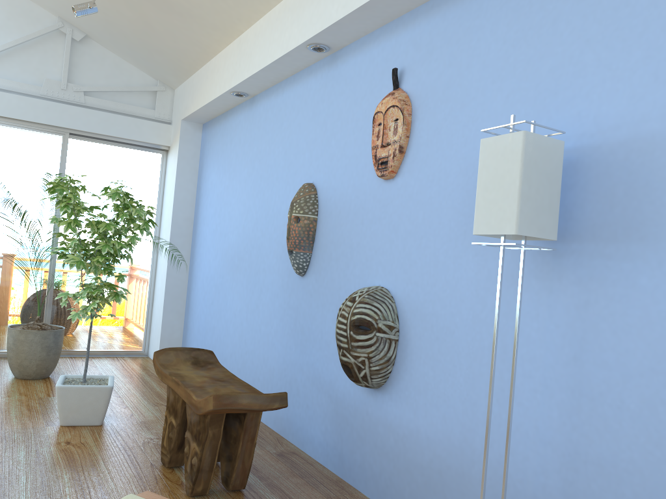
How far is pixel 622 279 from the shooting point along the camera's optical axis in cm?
162

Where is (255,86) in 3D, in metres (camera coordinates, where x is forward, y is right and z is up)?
(3.98, -0.53, 1.13)

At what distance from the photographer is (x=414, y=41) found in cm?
257

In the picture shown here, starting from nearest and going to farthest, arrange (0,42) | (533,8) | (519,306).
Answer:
(519,306) → (533,8) → (0,42)

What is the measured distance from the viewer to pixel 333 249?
3.03 m

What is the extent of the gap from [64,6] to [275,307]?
10.6ft

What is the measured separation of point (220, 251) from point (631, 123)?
343cm

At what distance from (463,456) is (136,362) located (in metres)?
3.75

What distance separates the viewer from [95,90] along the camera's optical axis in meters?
5.15

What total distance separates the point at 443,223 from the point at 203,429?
128 centimetres

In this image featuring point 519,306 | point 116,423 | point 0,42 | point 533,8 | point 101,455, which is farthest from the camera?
point 0,42

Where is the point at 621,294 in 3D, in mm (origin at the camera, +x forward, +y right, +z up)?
(1618, 809, -127)

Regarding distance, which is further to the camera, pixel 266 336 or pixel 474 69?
pixel 266 336

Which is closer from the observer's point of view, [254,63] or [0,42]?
[254,63]

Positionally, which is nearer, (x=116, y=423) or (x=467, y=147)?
(x=467, y=147)

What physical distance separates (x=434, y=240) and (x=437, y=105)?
56cm

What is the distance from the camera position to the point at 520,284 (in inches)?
70.0

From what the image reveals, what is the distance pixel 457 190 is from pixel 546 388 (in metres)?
0.82

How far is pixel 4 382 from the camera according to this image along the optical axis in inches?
158

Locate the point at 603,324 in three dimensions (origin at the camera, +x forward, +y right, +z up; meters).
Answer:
(1.66, 0.78, -0.22)

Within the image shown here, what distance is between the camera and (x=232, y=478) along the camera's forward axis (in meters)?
2.45

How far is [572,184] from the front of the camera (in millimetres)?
1790

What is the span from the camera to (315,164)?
329 cm
